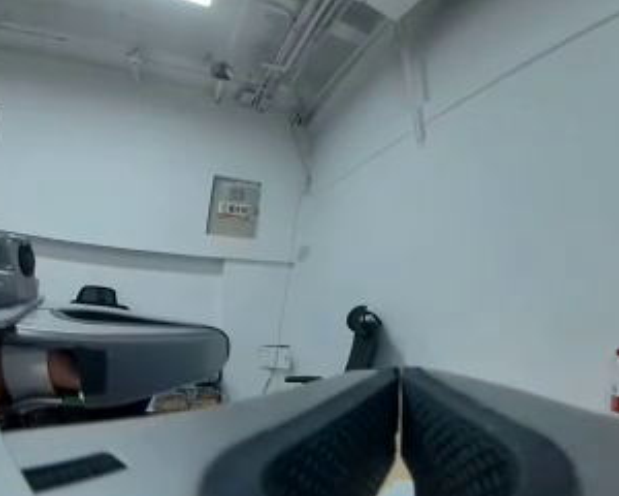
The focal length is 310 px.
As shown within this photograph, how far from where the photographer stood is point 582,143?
767 mm

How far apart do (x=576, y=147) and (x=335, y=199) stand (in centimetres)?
194.1

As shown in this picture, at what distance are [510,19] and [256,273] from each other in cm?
286.4

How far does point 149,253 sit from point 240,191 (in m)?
1.01

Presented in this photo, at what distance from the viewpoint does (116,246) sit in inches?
106.97

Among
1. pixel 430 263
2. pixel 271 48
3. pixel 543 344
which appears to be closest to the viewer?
pixel 543 344

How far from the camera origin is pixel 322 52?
249.0 cm

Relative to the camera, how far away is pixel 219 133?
3.08 m

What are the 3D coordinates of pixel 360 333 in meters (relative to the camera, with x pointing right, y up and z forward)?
(0.285, -0.515, 1.833)

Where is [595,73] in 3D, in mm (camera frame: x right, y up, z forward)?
(997, 634, 697)

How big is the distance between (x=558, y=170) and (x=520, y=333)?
64.9 centimetres

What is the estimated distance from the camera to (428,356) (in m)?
1.46

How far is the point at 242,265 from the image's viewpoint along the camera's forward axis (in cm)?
308.6

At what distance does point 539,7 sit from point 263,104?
2742 millimetres

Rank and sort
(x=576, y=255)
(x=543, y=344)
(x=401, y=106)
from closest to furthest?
(x=576, y=255)
(x=543, y=344)
(x=401, y=106)

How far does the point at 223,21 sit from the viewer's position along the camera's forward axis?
230.2cm

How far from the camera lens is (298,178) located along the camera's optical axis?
3304 mm

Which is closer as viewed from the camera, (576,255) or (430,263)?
(576,255)

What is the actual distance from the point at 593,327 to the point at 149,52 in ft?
12.34

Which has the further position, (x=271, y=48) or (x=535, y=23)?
(x=271, y=48)

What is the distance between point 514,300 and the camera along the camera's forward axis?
1.02 meters

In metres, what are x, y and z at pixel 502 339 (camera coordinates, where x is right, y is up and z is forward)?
(0.744, -0.393, 1.065)

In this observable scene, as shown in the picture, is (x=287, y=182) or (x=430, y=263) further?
(x=287, y=182)
